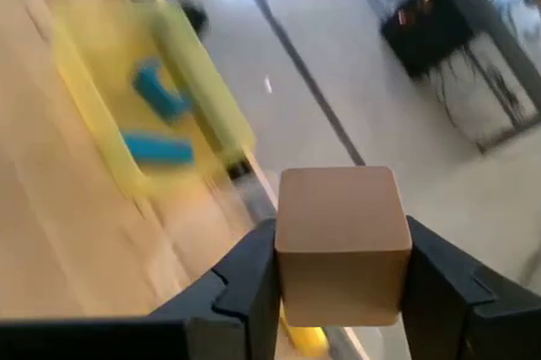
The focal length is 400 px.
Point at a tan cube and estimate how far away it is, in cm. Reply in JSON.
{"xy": [343, 234], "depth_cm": 9.0}
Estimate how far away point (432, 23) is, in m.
2.68
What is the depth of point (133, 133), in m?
0.39
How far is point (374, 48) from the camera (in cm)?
274.1
